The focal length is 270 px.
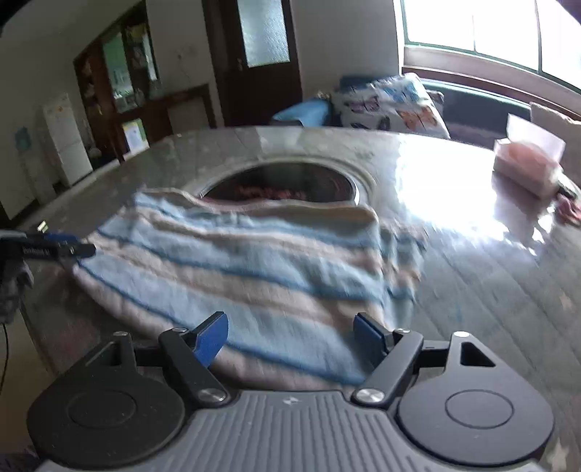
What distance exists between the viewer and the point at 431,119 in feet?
4.039

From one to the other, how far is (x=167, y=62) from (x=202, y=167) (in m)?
2.754

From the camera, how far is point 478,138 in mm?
1326

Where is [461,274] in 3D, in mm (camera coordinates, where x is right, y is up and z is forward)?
(156, -21, 210)

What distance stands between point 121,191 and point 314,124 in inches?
45.22

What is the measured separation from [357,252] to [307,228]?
6.3cm

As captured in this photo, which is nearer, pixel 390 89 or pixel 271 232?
pixel 271 232

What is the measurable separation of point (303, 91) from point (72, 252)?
211.8 centimetres

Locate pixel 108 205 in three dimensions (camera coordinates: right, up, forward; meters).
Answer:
(-0.357, 0.088, 0.433)

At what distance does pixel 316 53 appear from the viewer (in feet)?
5.361

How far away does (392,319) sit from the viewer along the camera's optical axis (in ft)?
0.612

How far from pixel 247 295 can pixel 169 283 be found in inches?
3.26

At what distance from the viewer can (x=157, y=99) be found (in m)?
1.959

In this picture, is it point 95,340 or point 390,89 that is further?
point 390,89

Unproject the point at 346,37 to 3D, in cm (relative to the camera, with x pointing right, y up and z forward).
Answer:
(40.3, 154.1, 146.5)

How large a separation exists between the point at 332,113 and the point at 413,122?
1.659ft

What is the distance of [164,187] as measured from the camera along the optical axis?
1.460 feet

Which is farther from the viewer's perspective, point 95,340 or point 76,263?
point 76,263

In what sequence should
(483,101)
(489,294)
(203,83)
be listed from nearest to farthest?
(489,294) → (483,101) → (203,83)

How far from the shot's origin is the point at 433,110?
1.245 metres

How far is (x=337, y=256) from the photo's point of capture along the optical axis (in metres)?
0.217

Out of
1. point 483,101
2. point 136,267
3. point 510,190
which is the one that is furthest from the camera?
point 483,101

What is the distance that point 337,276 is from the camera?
19.7cm
